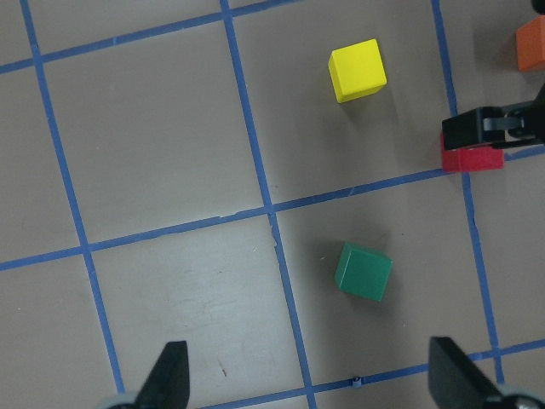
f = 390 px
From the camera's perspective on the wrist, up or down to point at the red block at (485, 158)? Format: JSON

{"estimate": "up"}

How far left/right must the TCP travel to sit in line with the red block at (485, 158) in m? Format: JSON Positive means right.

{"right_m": 0.215}

